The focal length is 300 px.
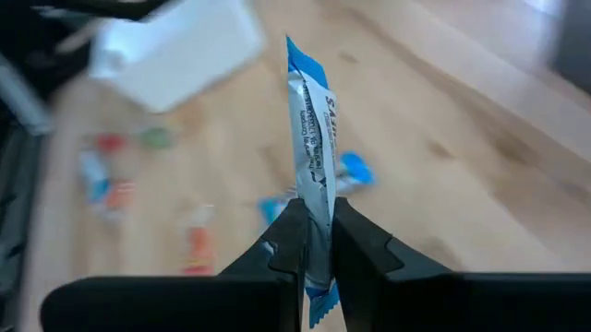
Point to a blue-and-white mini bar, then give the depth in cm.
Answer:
(310, 158), 9.4 cm

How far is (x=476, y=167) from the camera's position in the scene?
21.4 centimetres

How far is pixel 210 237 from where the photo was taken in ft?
0.90

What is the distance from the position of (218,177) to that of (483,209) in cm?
22.9

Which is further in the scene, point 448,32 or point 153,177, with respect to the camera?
point 153,177

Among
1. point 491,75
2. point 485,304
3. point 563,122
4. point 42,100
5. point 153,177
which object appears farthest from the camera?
point 42,100

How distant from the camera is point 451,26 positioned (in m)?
0.28

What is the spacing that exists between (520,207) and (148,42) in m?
0.48

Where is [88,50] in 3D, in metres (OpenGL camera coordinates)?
(-0.387, 0.213, -0.559)

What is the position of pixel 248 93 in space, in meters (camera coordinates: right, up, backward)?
(-0.052, 0.081, -0.349)

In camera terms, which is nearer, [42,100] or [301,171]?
[301,171]

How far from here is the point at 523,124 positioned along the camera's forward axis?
0.708 feet

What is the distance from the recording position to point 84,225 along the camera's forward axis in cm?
35.0

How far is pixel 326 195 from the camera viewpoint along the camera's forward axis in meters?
0.09

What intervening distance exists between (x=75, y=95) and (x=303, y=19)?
1.422 feet

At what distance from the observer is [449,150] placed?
0.746 ft

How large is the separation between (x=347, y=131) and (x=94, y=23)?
661mm

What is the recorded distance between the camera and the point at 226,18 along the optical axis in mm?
324
